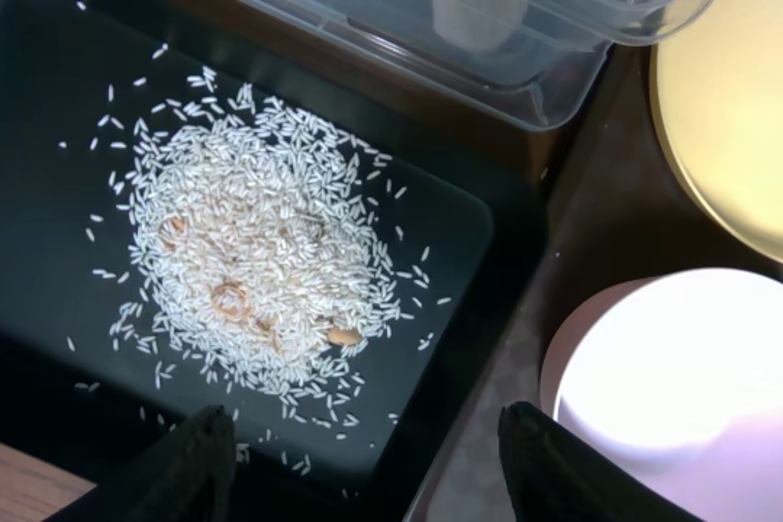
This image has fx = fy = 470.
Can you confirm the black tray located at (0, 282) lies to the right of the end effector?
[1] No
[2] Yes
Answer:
[1] No
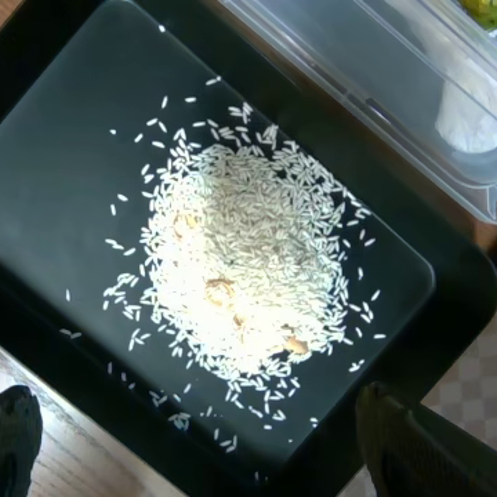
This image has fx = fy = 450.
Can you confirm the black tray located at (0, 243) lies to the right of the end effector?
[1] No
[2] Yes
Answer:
[1] No
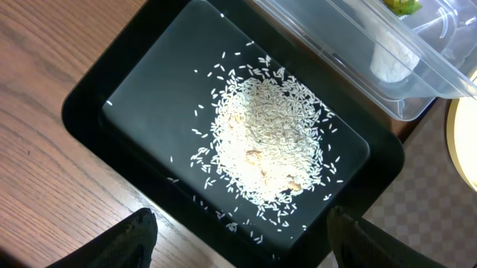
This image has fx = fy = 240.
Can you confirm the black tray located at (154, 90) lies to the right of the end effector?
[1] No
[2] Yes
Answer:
[1] No
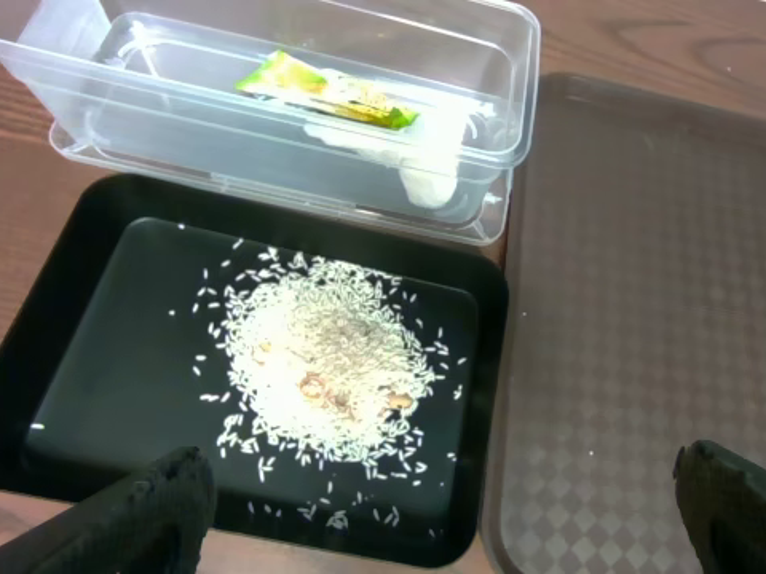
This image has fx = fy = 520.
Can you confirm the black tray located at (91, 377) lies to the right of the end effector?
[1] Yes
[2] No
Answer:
[2] No
